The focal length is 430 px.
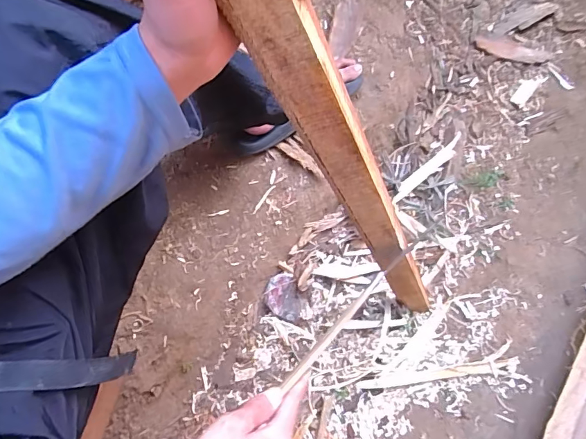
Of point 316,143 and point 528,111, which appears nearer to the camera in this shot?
point 316,143

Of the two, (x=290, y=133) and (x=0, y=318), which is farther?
(x=290, y=133)

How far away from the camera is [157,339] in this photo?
0.652 metres

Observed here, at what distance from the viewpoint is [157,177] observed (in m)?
0.410

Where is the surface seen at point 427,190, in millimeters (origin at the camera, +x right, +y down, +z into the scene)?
(257, -55, 817)

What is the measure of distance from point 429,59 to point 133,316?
2.506 ft

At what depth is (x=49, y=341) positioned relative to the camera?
0.363 meters

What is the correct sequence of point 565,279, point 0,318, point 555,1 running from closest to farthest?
point 0,318 < point 565,279 < point 555,1

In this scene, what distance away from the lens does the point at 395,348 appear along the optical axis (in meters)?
0.727

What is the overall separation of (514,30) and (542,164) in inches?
13.21

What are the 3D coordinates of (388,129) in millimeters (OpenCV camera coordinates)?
(183, -172, 814)

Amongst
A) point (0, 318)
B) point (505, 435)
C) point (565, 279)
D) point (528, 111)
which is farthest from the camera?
point (528, 111)

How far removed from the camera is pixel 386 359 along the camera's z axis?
717mm

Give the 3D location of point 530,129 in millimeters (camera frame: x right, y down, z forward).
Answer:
(495, -187, 893)

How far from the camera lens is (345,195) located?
43.4 centimetres

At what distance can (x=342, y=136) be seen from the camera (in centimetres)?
35.5

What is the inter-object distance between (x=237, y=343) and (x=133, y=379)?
0.551 feet

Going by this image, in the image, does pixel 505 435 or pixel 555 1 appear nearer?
pixel 505 435

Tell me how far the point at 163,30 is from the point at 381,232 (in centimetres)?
34.0

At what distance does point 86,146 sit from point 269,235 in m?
0.465

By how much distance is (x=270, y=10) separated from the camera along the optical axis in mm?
254

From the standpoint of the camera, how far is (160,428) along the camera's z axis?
0.668 meters

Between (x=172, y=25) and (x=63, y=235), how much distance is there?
0.569ft
